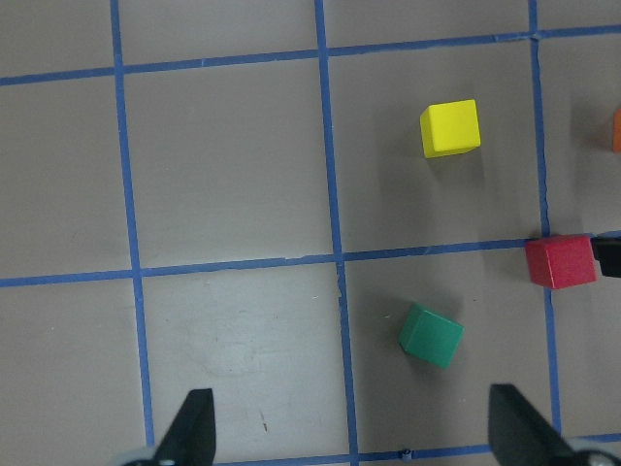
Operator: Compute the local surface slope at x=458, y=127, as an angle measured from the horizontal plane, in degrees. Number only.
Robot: 0
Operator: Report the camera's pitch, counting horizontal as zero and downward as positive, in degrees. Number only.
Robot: 88
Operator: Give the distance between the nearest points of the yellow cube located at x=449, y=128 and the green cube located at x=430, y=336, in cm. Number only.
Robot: 15.9
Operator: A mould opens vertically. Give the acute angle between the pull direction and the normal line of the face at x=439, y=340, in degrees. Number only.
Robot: 0
